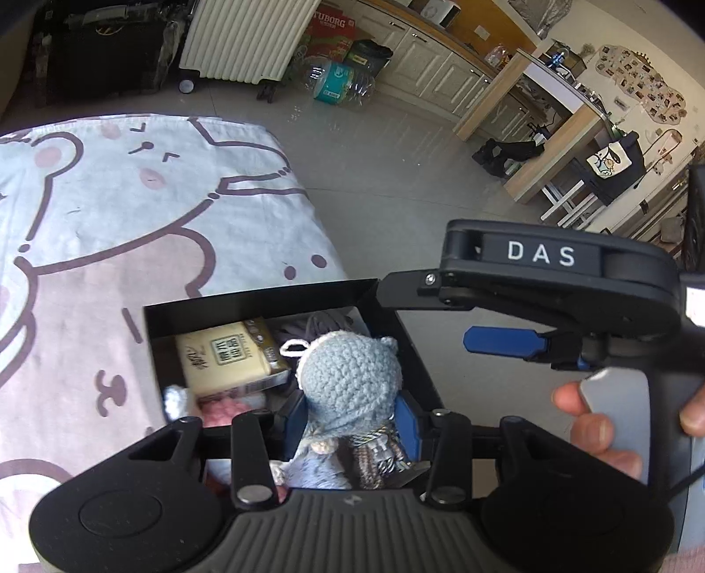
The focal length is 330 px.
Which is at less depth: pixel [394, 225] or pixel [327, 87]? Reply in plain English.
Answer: Closer: pixel [394, 225]
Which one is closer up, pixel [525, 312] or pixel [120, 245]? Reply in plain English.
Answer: Pixel [525, 312] is closer.
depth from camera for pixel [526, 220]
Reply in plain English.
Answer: 149.9 centimetres, roughly.
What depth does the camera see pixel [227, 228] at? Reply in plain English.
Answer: It's about 33.2 centimetres away.
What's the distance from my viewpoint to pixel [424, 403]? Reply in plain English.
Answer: It's roughly 27.0 centimetres from the lens.
